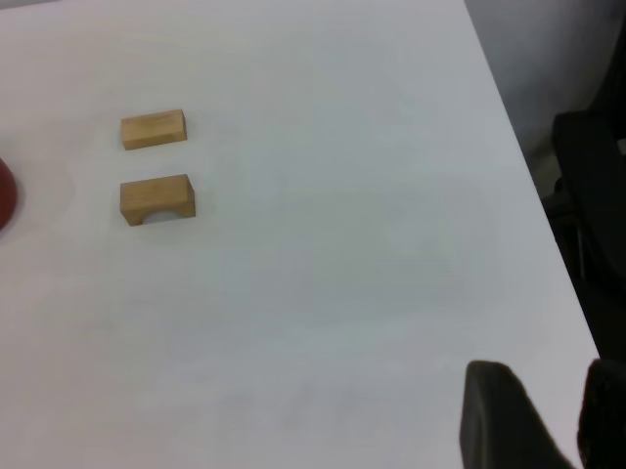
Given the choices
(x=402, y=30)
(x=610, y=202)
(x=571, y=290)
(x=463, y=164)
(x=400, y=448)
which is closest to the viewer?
(x=400, y=448)

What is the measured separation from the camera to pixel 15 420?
46.4 centimetres

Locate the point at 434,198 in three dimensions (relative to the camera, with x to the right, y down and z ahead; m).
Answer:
(0.116, -0.037, 0.546)

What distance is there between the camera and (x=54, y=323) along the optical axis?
19.77 inches

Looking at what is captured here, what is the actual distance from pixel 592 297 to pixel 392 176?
1.371ft

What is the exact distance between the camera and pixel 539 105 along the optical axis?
36.72 inches

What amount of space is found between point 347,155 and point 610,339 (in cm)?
45.8

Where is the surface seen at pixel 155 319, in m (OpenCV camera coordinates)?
(-0.128, 0.067, 0.500)

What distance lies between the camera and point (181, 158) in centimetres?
58.1

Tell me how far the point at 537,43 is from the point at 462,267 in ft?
1.54

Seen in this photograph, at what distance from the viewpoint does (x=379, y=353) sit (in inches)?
18.80

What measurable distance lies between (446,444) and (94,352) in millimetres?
286

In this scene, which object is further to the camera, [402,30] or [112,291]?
[402,30]

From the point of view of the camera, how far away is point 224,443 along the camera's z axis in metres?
0.45

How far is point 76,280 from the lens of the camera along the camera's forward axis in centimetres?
52.1

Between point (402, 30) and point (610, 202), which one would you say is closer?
point (402, 30)

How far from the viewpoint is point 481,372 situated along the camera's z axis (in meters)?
0.12

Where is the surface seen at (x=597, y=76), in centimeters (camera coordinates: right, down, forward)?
(42.7, -24.1, 88.6)

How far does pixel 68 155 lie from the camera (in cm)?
58.8

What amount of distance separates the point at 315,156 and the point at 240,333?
19.0cm

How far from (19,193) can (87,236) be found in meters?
0.09

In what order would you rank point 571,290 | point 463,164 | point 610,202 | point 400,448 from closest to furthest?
point 400,448
point 571,290
point 463,164
point 610,202

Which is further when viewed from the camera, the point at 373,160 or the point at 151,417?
the point at 373,160
